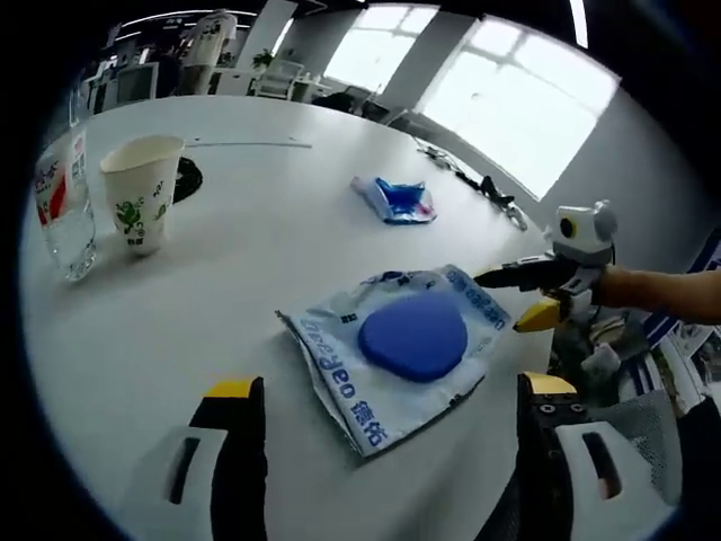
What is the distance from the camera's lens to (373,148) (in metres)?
0.60

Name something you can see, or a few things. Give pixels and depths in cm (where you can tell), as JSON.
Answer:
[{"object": "clear water bottle", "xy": [62, 203]}, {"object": "crumpled blue wrapper", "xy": [394, 200], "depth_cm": 35.4}, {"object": "printed paper cup", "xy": [141, 192]}]

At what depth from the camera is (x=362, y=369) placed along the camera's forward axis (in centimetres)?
15.0

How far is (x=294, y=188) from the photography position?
0.910 feet

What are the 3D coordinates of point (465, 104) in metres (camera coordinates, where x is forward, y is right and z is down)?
(1.915, 0.861, -1.828)

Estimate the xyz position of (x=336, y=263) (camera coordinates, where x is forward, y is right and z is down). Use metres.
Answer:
(0.221, -0.045, -0.014)

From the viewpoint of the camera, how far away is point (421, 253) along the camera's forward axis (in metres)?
0.31

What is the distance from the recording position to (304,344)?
13.0cm

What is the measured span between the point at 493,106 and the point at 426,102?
79.7cm

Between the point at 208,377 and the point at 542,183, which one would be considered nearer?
the point at 208,377

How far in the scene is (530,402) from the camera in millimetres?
71

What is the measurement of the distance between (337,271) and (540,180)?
90.72 inches

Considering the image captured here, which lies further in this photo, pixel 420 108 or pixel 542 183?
pixel 420 108

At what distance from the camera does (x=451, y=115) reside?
6.752 feet

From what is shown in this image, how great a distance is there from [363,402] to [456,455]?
0.293 feet

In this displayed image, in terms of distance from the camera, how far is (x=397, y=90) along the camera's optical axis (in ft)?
7.42

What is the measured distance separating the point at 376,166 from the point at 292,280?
0.40 metres

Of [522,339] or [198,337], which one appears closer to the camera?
[198,337]
